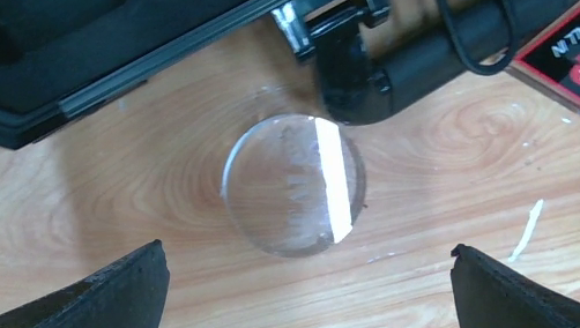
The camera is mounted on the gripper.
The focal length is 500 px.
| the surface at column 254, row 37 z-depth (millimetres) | 193 |
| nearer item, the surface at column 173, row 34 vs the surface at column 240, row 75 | surface at column 173, row 34 |
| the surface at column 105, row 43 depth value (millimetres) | 133 |
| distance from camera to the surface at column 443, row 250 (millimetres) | 227 |
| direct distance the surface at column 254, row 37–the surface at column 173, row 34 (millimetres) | 61 |
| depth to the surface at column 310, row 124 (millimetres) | 200 |
